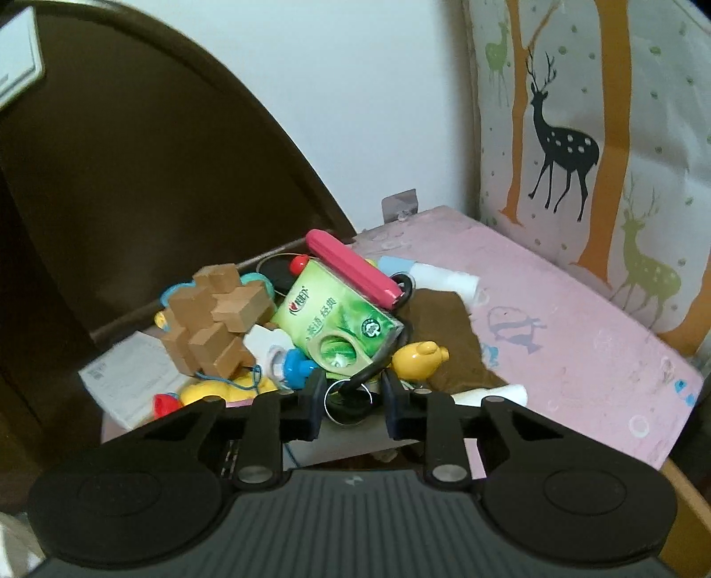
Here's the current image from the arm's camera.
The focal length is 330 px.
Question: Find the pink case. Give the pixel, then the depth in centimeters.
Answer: <353, 274>, 22.1 cm

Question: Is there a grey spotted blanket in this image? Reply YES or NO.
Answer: NO

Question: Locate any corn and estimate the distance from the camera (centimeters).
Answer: I can't spot any corn.

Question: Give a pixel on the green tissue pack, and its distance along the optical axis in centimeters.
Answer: <330, 318>, 20.6 cm

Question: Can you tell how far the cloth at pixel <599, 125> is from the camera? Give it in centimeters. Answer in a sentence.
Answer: I'd estimate 18.5 cm.

